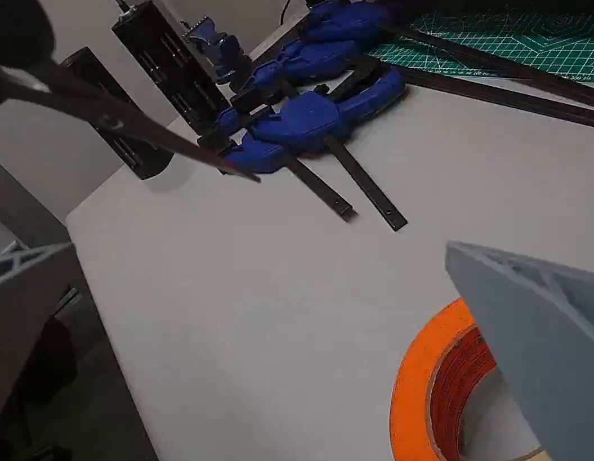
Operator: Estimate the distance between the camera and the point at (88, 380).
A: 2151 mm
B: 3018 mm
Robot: A
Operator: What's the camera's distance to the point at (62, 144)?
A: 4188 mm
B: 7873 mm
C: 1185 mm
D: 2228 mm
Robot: D
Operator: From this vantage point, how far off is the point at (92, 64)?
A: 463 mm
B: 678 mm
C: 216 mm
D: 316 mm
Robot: B
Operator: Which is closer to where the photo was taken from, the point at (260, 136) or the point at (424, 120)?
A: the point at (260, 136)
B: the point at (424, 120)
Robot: B
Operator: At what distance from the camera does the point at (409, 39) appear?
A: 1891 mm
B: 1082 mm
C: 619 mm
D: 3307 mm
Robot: C
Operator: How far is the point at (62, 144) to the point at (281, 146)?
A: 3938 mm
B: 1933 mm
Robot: B
